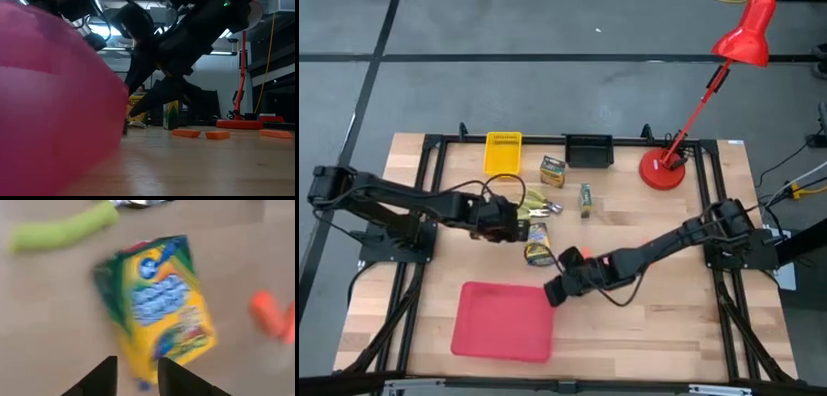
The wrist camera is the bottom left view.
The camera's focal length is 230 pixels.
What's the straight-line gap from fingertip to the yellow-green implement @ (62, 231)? 3.9 in
